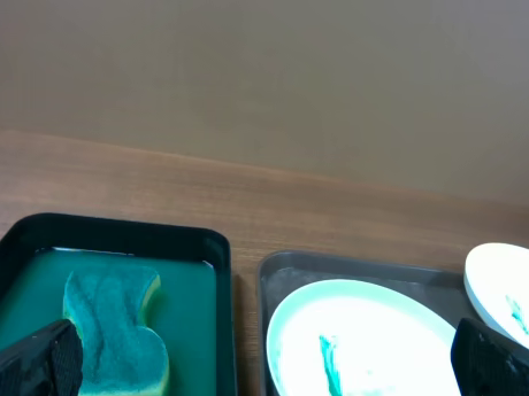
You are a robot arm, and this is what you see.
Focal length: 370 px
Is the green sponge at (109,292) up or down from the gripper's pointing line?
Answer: Down.
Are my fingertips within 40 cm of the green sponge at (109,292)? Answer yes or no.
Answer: Yes.
